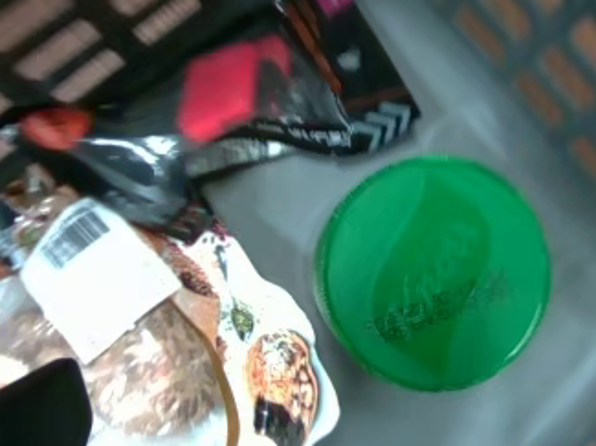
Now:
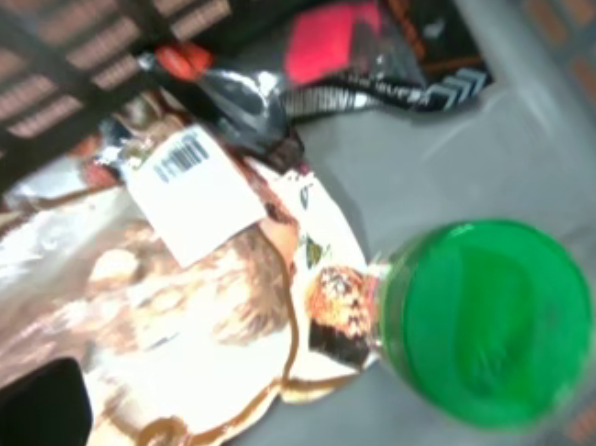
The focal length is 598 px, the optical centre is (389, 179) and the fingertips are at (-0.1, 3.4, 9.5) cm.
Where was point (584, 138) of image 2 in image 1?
[538, 160]
